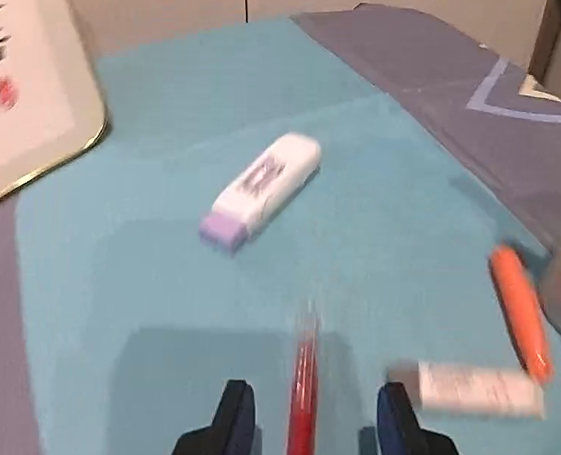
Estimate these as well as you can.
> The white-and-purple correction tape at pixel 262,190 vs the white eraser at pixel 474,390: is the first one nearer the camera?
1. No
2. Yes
1. No
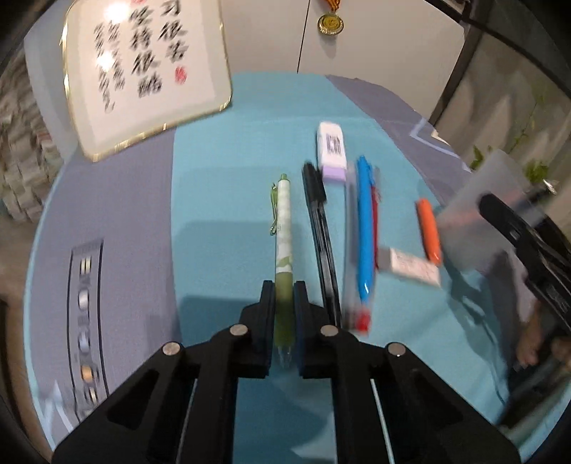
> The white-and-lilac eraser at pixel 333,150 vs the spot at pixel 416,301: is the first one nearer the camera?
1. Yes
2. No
2. No
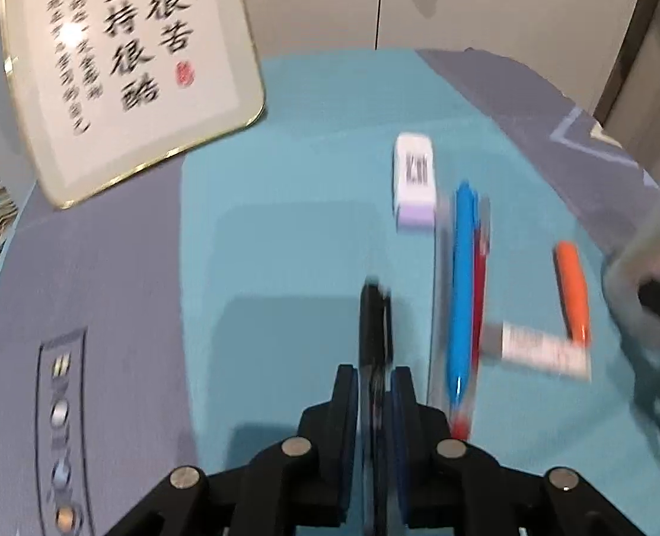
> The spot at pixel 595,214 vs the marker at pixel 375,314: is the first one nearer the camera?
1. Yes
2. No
2. No
